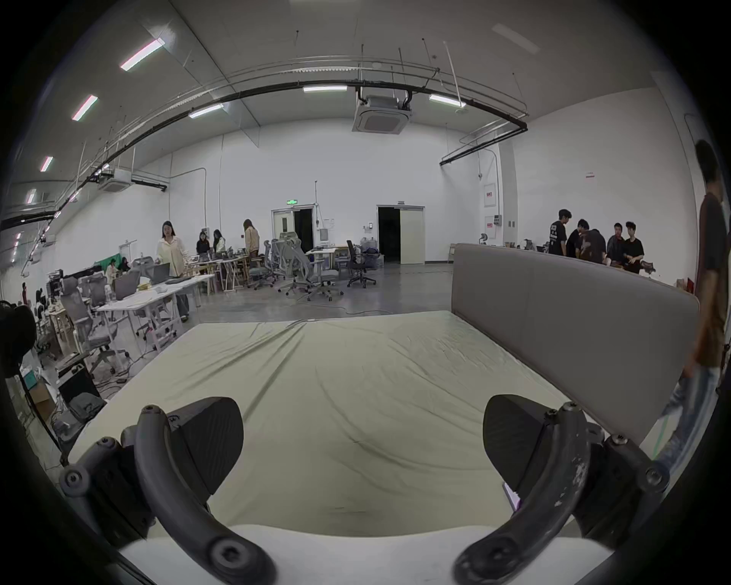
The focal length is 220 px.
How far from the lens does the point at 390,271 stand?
611.1cm

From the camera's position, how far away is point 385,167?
20.931 feet

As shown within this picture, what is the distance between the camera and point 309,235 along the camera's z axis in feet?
22.084

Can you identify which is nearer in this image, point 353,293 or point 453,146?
point 353,293

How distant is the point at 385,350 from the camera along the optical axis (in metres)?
1.055

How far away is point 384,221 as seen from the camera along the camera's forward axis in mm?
6989

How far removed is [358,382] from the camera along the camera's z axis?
0.812 meters

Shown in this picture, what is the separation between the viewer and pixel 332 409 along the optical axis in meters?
0.668

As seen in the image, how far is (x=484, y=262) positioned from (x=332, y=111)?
23.586 feet

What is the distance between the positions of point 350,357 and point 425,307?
244.2 cm

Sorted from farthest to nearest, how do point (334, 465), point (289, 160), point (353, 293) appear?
point (289, 160), point (353, 293), point (334, 465)

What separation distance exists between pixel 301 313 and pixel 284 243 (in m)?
1.422

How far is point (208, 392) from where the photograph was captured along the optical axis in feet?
2.208

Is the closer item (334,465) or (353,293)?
(334,465)

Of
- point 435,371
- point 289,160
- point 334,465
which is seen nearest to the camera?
point 334,465

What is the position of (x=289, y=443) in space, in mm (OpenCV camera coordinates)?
(-223, 445, 512)

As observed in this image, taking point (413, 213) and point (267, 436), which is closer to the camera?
point (267, 436)

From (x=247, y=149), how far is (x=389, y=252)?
6.213m

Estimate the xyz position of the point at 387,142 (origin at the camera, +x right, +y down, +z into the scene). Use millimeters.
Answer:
(734, -5082, 6132)

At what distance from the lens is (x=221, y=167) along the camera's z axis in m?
5.608

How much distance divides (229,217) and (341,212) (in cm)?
389.6

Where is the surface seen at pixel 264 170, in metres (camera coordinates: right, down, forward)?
(-3.337, -4.045, 5.924)

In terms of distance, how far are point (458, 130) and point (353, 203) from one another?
4.976m
